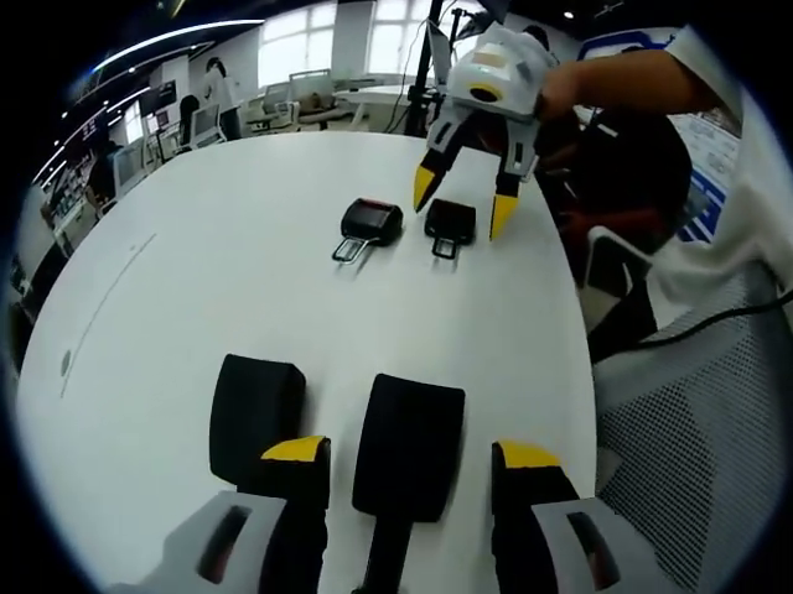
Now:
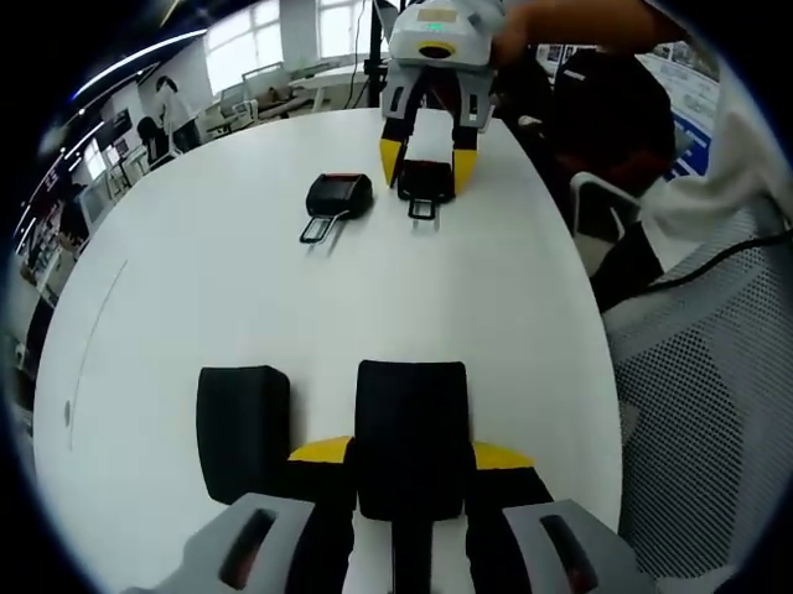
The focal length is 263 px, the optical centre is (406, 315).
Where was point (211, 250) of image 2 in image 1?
[243, 246]
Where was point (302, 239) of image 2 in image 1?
[334, 256]
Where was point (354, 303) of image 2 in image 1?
[374, 323]
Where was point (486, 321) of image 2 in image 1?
[487, 357]
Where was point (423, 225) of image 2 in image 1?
[443, 263]
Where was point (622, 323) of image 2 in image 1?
[610, 375]
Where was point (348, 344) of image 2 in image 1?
[363, 358]
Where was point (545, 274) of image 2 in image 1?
[547, 322]
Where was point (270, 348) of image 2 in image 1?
[291, 348]
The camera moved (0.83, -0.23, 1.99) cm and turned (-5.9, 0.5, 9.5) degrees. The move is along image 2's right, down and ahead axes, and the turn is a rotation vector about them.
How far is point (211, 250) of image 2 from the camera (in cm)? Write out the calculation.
In image 1: (243, 246)
Lens distortion: too large to triangulate
Depth by eye ≈ 19.7 cm
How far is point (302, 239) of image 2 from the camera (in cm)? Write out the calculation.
In image 1: (334, 256)
Lens distortion: too large to triangulate
Depth by eye ≈ 18.9 cm
